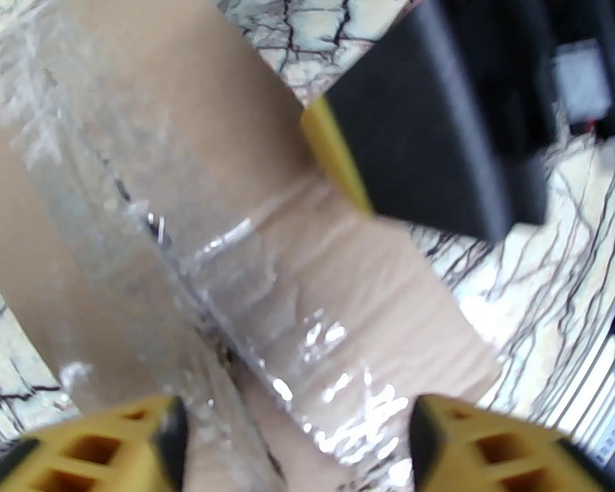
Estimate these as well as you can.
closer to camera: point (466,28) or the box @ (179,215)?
point (466,28)
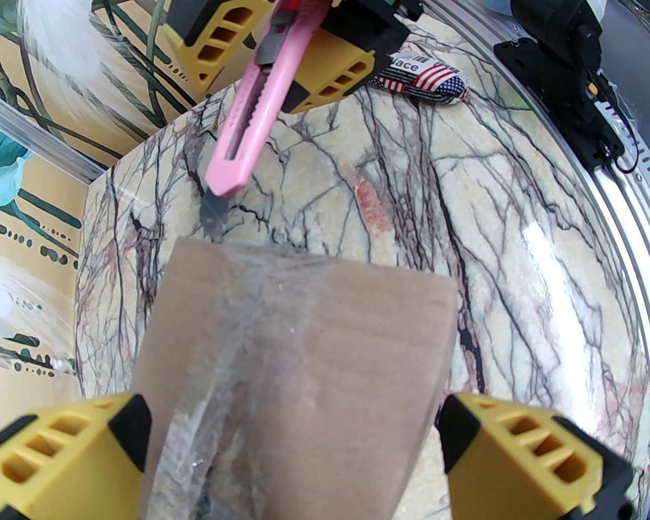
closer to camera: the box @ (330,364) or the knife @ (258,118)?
box
